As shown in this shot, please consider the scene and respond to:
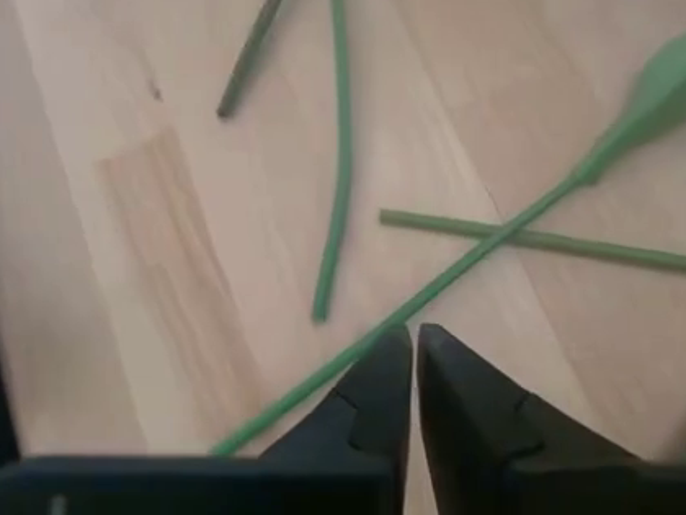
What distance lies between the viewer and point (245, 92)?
0.20 meters

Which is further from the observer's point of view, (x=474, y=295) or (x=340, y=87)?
(x=340, y=87)

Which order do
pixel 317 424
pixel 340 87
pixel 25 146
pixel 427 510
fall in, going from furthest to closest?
pixel 25 146 → pixel 340 87 → pixel 427 510 → pixel 317 424

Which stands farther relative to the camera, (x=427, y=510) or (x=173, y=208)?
(x=173, y=208)

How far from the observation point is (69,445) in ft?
0.62

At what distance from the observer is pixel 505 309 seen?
0.548ft

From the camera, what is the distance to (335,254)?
0.18 meters

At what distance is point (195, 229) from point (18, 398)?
0.09m

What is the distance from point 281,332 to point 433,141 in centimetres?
8.3

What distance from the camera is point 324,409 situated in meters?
0.07

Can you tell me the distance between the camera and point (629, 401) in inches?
6.12

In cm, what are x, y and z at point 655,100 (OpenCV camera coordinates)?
(9.2, -4.6, 15.3)

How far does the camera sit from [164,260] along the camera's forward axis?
0.635 ft

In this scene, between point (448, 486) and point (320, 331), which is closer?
point (448, 486)

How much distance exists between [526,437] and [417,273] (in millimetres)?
113

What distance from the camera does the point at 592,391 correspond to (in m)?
0.16

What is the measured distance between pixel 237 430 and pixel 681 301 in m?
0.14

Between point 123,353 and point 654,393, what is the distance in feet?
0.57

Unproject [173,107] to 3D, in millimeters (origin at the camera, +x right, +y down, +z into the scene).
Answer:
(-64, -57, 204)

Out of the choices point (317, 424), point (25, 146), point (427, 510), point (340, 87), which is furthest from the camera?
point (25, 146)

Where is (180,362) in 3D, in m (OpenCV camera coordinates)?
(-0.056, 0.036, 0.186)

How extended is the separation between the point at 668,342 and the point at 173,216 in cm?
16.9

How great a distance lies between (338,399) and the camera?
0.237ft
